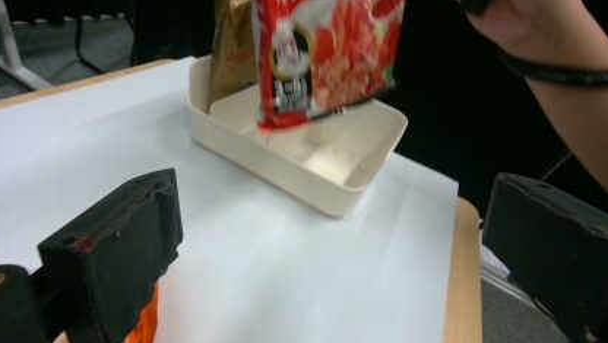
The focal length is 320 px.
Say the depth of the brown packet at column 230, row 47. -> Approximately 348mm.
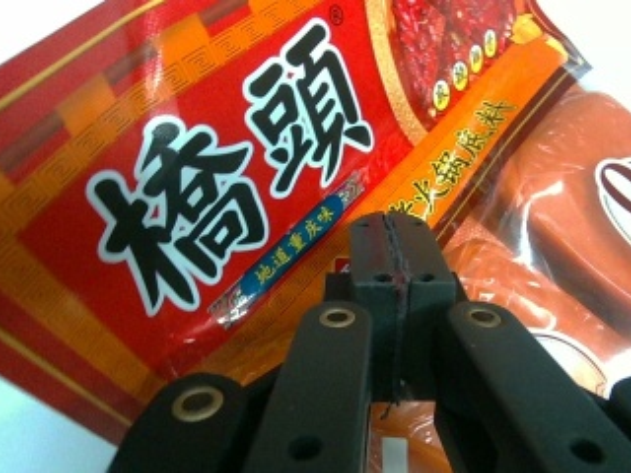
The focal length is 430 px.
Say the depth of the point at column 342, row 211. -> Approximately 111mm.
